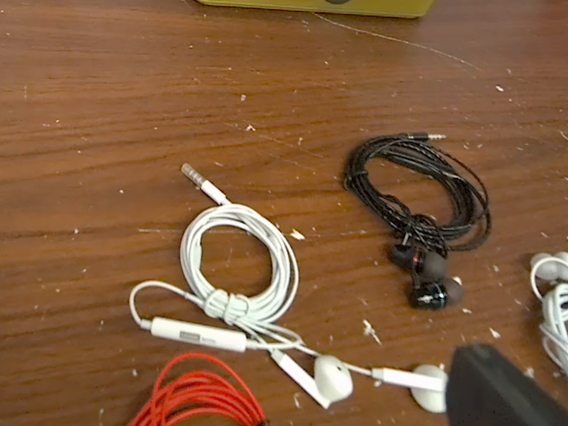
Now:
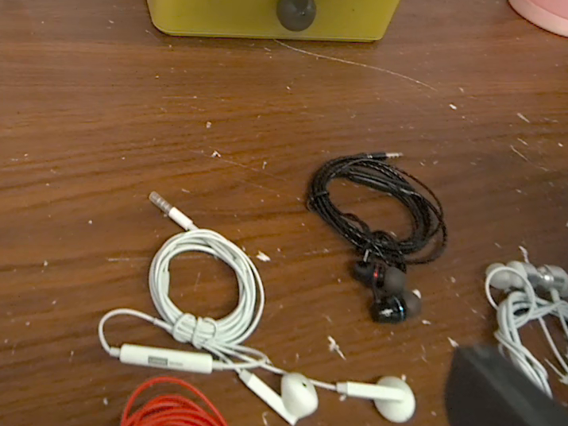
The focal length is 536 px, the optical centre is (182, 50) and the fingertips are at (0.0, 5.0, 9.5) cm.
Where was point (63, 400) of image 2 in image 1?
[92, 368]
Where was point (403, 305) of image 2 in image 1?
[444, 292]
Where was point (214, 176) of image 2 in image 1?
[248, 150]
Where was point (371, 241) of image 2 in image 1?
[411, 224]
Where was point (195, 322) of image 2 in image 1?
[227, 298]
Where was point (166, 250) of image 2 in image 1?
[198, 223]
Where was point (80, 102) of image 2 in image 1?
[112, 69]
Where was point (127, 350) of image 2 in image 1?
[158, 324]
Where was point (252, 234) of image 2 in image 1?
[286, 211]
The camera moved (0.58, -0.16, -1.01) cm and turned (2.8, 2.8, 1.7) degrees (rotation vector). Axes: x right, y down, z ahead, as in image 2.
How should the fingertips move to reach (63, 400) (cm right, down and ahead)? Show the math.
In image 1: (92, 368)
Lens distortion: small, but non-square pixels can throw off triangulation
Depth ≈ 20.5 cm
Right of the camera ≈ -4.6 cm
Down from the camera ≈ 12.4 cm
From the fingertips = (right, down, depth) - fingertips = (-4.6, 12.4, 20.5) - (0.0, 5.0, 9.5) = (-4.6, 7.4, 11.0) cm
Would closing now pinch that exact spot? no
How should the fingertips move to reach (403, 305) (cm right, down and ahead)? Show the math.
In image 1: (444, 292)
Lens distortion: small
With the camera's turn undone = (444, 292) rotated by (-2.8, -2.8, -1.7) degrees = (425, 311)
Disparity in x = 425 - 403 = 22 px
Pixels from centre = 425 - 182 = 243 px
Depth = (focal length * move right - pixels from centre * move ahead) / disparity = (536 * 0.58 - 243 * (-1.01)) / 22 = (310.88 - (-245.43)) / 22 = 556.31 / 22 = 25.3 cm
Right of the camera ≈ 10.5 cm
Down from the camera ≈ 11.2 cm
From the fingertips = (right, down, depth) - fingertips = (10.5, 11.2, 25.3) - (0.0, 5.0, 9.5) = (10.5, 6.2, 15.8) cm
Would closing now pinch that exact spot? no
